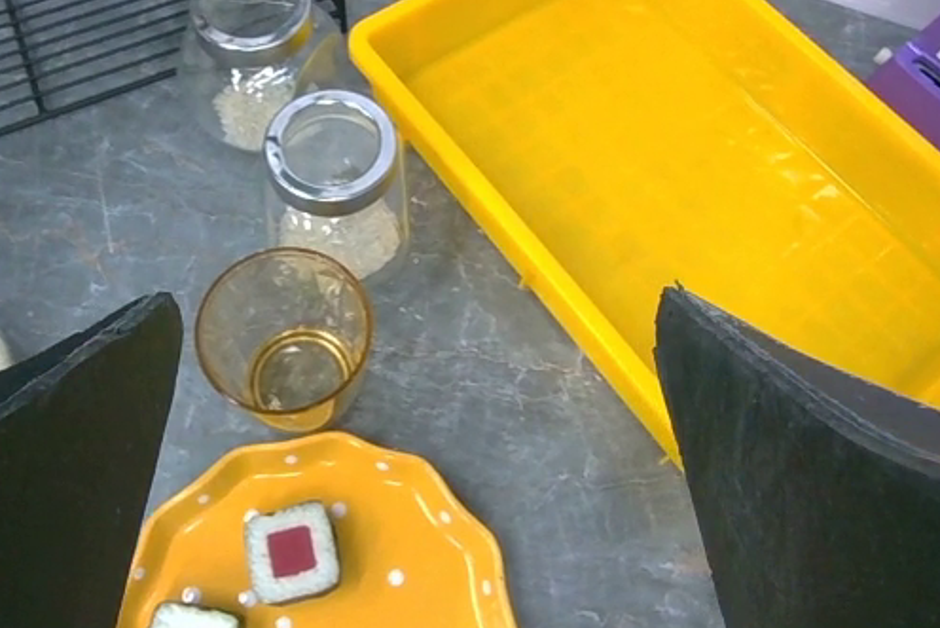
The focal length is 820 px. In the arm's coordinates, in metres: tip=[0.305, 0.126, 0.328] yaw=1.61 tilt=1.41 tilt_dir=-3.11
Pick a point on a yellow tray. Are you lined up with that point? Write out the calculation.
Yellow tray: pixel (704, 156)
Where the gripper would land, going straight down: (399, 554)
Error right in the image ≈ 0.199 m
Error up in the image ≈ 0.247 m
Image right, in the arm's axes = (cos(yaw), sin(yaw)) = (cos(1.61), sin(1.61)) = (-0.039, 0.999)
Image up, in the arm's axes = (-sin(yaw), cos(yaw)) = (-0.999, -0.039)
Move = error right * image right + error up * image up = 0.199 * (-0.039, 0.999) + 0.247 * (-0.999, -0.039) = (-0.255, 0.189) m
New position = tip + move = (0.305, 0.126) + (-0.255, 0.189) = (0.050, 0.315) m
Distance to move = sqrt((-0.255)^2 + 0.189^2) = 0.317 m
Lined up (within 0.02 m)? 0.317 >= 0.02, so no
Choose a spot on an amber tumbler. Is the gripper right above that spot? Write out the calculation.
Amber tumbler: pixel (283, 336)
Where the gripper would land, going straight down: (399, 554)
Error right in the image ≈ -0.068 m
Error up in the image ≈ 0.117 m
Image right, in the arm's axes = (cos(yaw), sin(yaw)) = (cos(1.61), sin(1.61)) = (-0.039, 0.999)
Image up, in the arm's axes = (-sin(yaw), cos(yaw)) = (-0.999, -0.039)
Move = error right * image right + error up * image up = -0.068 * (-0.039, 0.999) + 0.117 * (-0.999, -0.039) = (-0.114, -0.072) m
New position = tip + move = (0.305, 0.126) + (-0.114, -0.072) = (0.191, 0.054) m
Distance to move = sqrt((-0.114)^2 + (-0.072)^2) = 0.135 m
Lined up (within 0.02 m)? 0.135 >= 0.02, so no
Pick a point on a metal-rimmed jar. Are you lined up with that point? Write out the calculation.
Metal-rimmed jar: pixel (334, 184)
Where the gripper would land, going straight down: (399, 554)
Error right in the image ≈ -0.036 m
Error up in the image ≈ 0.159 m
Image right, in the arm's axes = (cos(yaw), sin(yaw)) = (cos(1.61), sin(1.61)) = (-0.039, 0.999)
Image up, in the arm's axes = (-sin(yaw), cos(yaw)) = (-0.999, -0.039)
Move = error right * image right + error up * image up = -0.036 * (-0.039, 0.999) + 0.159 * (-0.999, -0.039) = (-0.157, -0.042) m
New position = tip + move = (0.305, 0.126) + (-0.157, -0.042) = (0.148, 0.084) m
Distance to move = sqrt((-0.157)^2 + (-0.042)^2) = 0.163 m
Lined up (within 0.02 m)? 0.163 >= 0.02, so no
